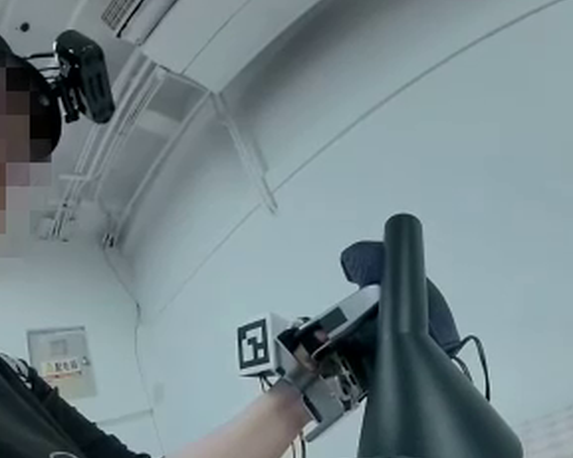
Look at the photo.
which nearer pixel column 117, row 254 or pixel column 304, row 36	Pixel column 304, row 36.
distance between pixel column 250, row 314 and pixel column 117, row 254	1.94 meters.
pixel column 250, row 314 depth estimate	1.63 meters.
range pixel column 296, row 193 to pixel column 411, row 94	0.72 meters.
